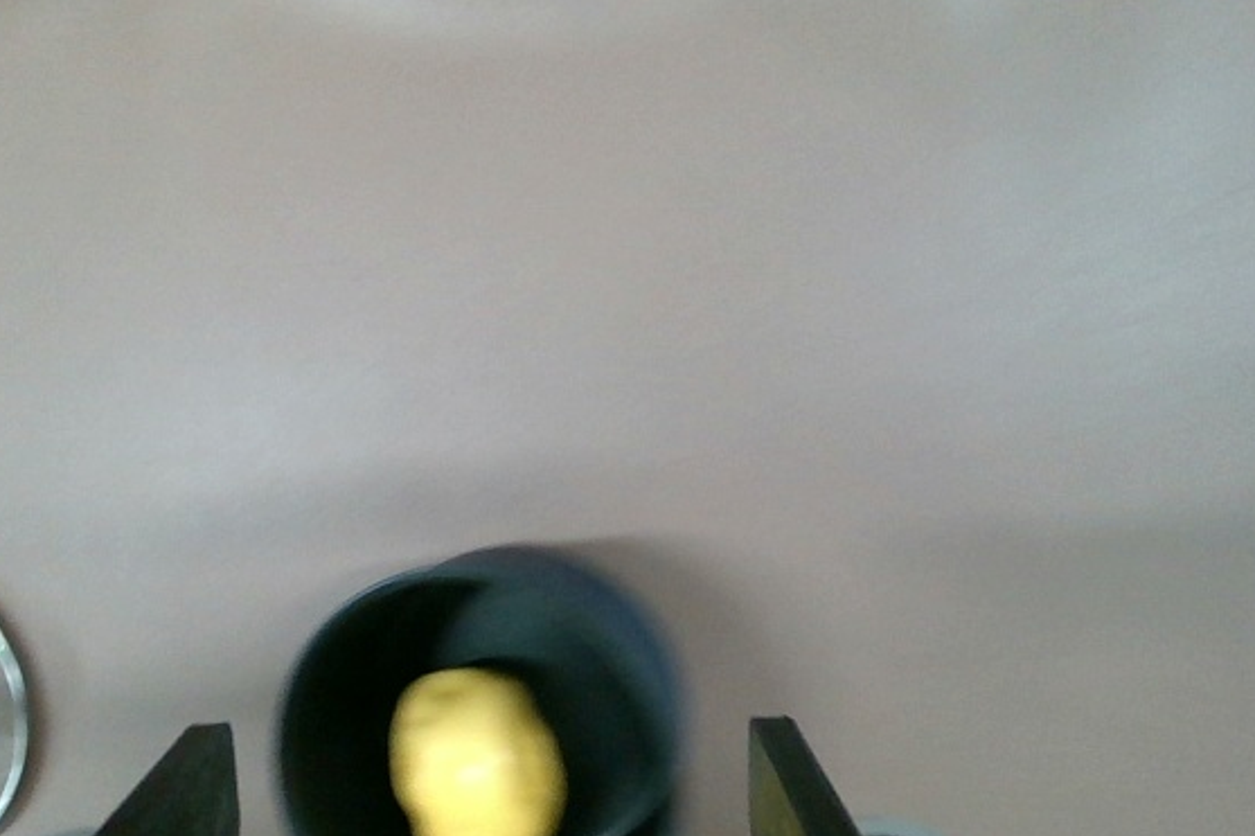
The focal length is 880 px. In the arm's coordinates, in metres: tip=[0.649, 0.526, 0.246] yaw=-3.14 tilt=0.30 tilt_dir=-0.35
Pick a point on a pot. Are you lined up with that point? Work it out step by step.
Pot: at (332, 760)
Spot straight below the gripper: (675, 535)
Error right in the image ≈ -0.147 m
Error up in the image ≈ -0.097 m
Image right, in the arm's axes = (cos(yaw), sin(yaw)) = (cos(-3.14), sin(-3.14)) = (-1.000, -0.002)
Image up, in the arm's axes = (-sin(yaw), cos(yaw)) = (0.002, -1.000)
Move = error right × image right + error up × image up = -0.147 × (-1.000, -0.002) + (-0.097) × (0.002, -1.000) = (0.147, 0.097) m
New position = tip + move = (0.649, 0.526) + (0.147, 0.097) = (0.796, 0.623) m
Length of the move = √(0.147² + 0.097²) = 0.176 m
Lined up (within 0.02 m)? 0.176 ≥ 0.02, so no
